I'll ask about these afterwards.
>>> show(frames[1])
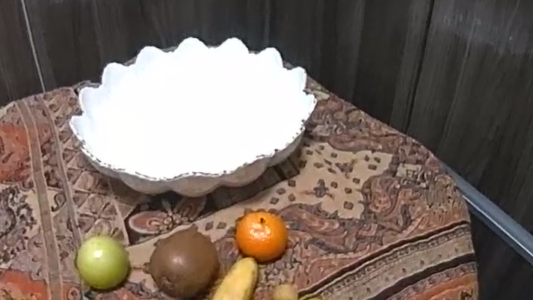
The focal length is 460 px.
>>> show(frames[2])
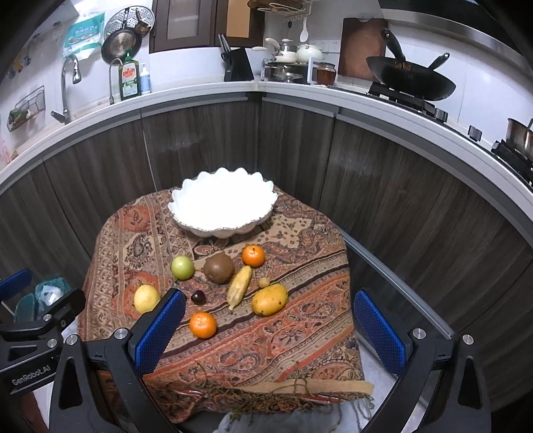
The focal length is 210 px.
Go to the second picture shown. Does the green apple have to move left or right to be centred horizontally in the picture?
right
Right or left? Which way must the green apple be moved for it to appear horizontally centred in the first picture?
right
